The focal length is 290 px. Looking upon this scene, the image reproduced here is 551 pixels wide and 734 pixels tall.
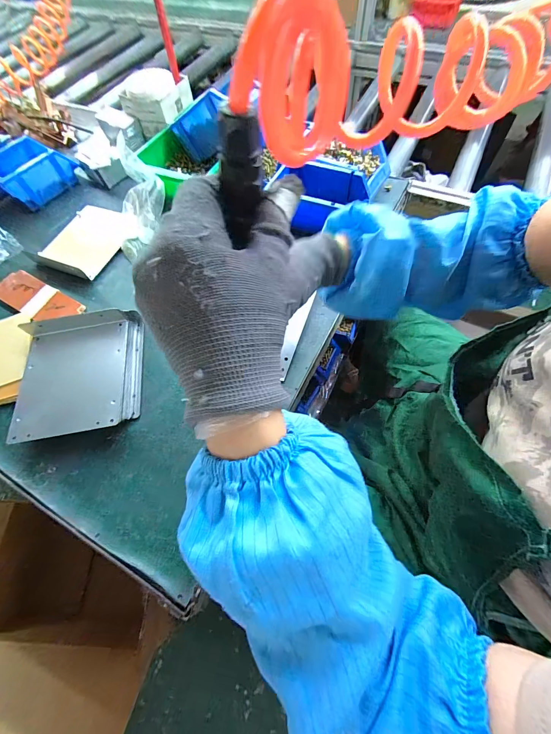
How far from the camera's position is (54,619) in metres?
0.800

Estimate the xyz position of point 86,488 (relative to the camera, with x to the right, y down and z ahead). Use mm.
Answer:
(-230, 148, 357)

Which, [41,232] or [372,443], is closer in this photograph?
[372,443]

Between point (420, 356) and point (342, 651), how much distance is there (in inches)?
18.35

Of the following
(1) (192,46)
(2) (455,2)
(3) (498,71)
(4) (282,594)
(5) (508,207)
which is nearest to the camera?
(4) (282,594)

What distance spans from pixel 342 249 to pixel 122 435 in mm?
347

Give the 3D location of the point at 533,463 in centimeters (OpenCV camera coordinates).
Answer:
(16.4, 6.1, 18.6)

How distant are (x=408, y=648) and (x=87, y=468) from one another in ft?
1.226

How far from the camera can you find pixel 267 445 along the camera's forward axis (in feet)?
0.463

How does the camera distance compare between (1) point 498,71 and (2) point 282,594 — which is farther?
(1) point 498,71

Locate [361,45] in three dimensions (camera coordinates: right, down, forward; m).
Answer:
(0.254, -0.950, 0.864)

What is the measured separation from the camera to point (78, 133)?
690mm

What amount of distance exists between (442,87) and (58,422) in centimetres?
51.5

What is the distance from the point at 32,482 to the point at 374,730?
1.344ft

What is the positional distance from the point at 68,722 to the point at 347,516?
34.10 inches

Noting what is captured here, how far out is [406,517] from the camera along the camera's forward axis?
0.343 m

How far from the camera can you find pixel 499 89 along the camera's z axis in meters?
0.209

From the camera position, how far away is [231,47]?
961mm

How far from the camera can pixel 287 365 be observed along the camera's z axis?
41.0 centimetres

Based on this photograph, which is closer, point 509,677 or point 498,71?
point 509,677

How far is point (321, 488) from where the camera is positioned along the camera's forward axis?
13.7 centimetres

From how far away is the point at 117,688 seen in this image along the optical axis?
25.20 inches

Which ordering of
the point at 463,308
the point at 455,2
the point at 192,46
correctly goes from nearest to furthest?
1. the point at 463,308
2. the point at 455,2
3. the point at 192,46
